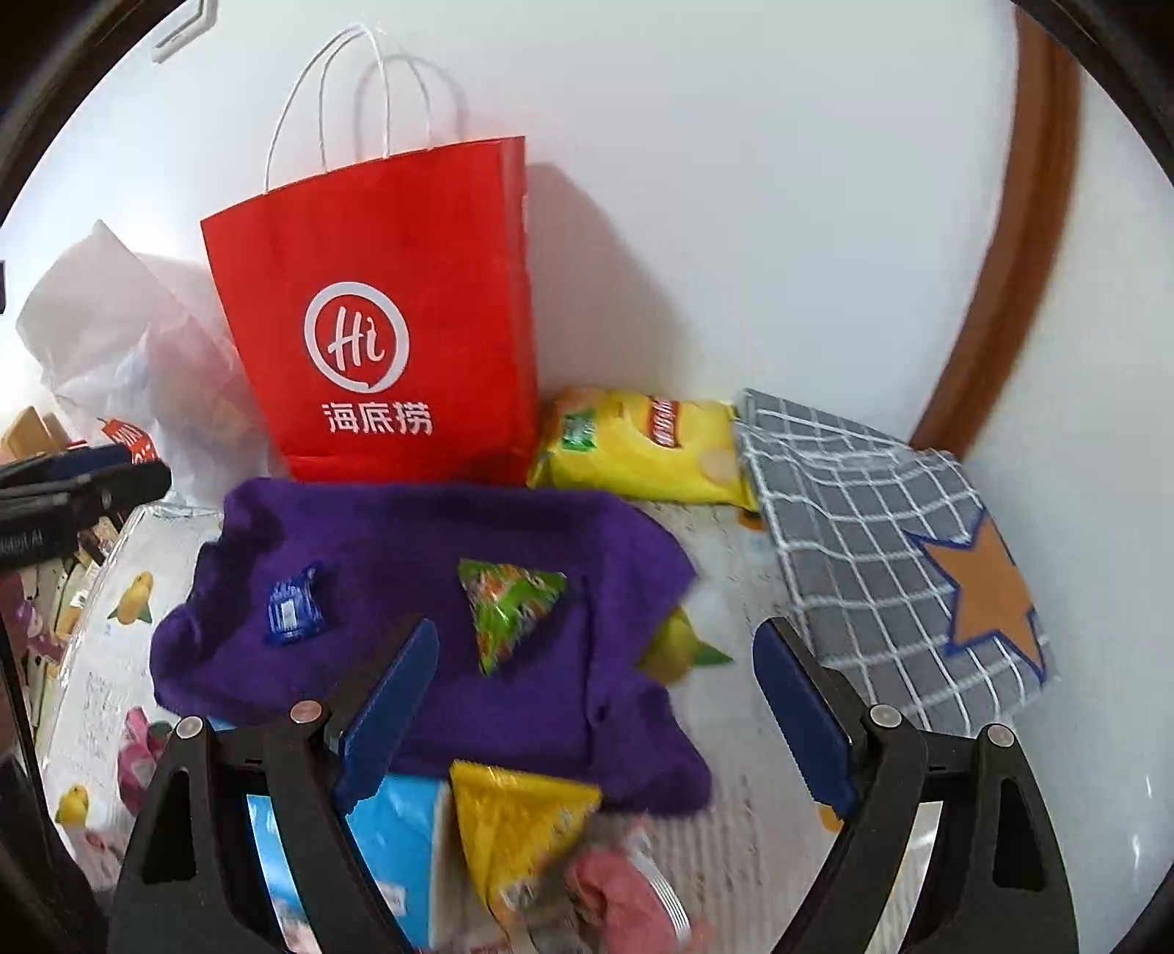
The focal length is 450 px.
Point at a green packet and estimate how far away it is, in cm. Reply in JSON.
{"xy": [511, 601], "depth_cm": 24.5}
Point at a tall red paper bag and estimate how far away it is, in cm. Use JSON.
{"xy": [373, 286], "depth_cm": 22.9}
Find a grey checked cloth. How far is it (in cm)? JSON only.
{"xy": [841, 488], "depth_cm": 36.7}
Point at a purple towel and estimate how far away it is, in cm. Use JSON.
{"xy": [569, 707], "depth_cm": 24.0}
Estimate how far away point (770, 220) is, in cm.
29.9
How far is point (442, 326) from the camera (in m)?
0.251
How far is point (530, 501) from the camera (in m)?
0.327
